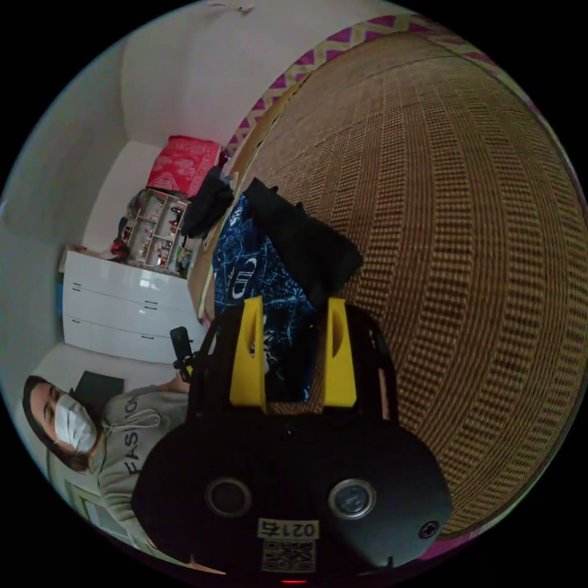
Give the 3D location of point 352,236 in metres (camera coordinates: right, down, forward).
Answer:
(0.069, -0.077, 0.199)

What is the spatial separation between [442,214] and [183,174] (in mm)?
3230

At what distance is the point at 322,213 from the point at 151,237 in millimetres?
3363

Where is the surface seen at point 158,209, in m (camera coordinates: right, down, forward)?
(-2.383, -1.548, 2.185)

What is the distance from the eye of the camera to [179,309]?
235.0 centimetres

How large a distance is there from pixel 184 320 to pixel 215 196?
2.385 metres

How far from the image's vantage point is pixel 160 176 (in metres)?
1.792

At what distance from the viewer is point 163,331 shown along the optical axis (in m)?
2.257

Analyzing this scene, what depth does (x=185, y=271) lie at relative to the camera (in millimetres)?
2507

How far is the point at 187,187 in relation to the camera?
6.717ft

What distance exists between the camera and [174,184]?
194.6 centimetres

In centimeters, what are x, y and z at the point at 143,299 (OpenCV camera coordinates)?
(-231.3, 0.3, 200.7)

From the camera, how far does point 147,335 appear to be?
2118 mm

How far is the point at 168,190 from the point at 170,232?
72.5cm

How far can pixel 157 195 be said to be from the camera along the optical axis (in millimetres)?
2077

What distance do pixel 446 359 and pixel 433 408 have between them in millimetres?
45

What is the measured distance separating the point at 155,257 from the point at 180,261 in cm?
53.5

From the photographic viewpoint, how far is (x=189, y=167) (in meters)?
1.947
